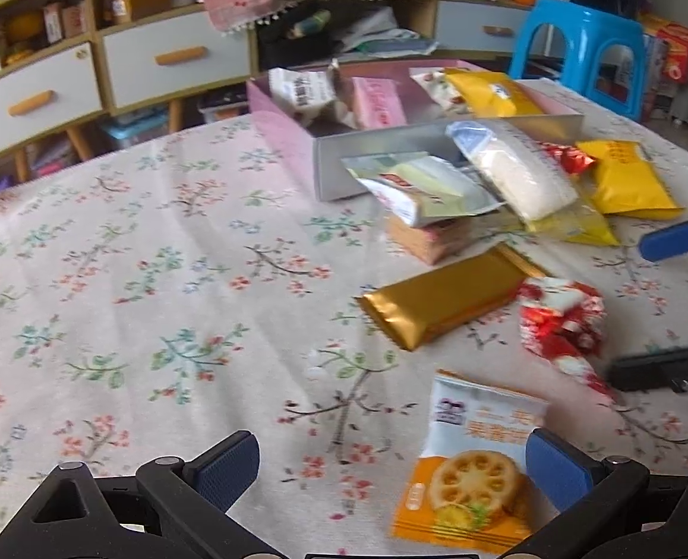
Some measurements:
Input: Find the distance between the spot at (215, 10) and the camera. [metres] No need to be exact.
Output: 0.91 m.
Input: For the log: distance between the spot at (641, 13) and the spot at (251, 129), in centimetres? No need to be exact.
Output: 198 cm.
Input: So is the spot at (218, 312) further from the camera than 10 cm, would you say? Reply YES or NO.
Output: YES.
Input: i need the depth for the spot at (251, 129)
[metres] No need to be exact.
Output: 0.42 m.
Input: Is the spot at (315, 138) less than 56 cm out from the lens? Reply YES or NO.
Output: YES.
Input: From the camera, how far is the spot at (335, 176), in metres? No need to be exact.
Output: 0.29 m.
